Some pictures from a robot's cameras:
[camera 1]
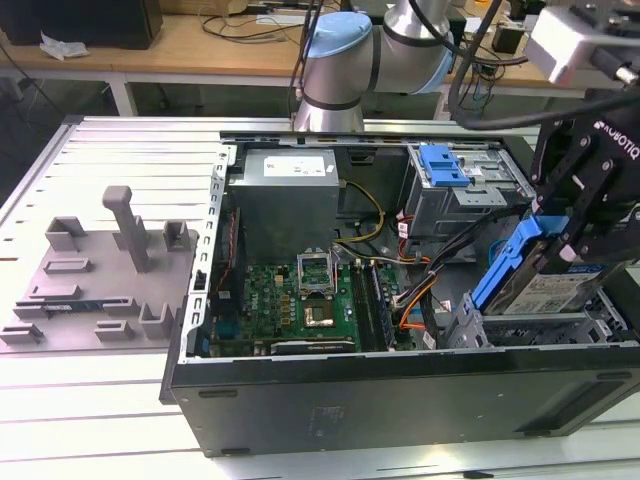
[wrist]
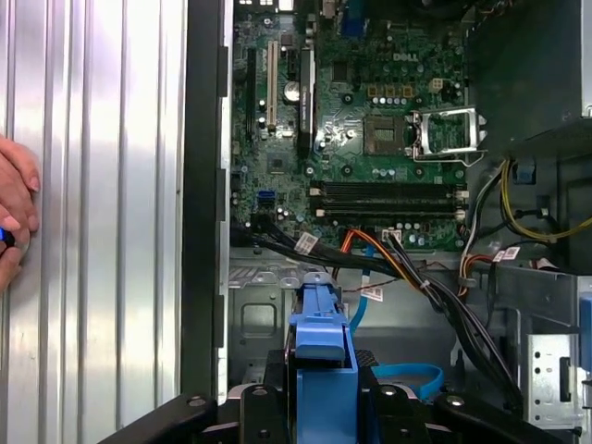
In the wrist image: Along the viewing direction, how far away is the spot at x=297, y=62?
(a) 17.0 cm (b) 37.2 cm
b

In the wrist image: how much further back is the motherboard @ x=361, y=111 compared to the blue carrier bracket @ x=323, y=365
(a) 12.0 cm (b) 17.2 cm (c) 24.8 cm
c

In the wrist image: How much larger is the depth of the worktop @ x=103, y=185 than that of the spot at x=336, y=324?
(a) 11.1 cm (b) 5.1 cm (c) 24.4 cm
c

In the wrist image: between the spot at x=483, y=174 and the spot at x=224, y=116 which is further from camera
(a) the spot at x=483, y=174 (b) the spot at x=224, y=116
a

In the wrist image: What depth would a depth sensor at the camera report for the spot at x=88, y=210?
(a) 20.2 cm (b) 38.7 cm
b

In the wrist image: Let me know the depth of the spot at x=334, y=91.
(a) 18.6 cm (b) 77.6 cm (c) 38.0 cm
c

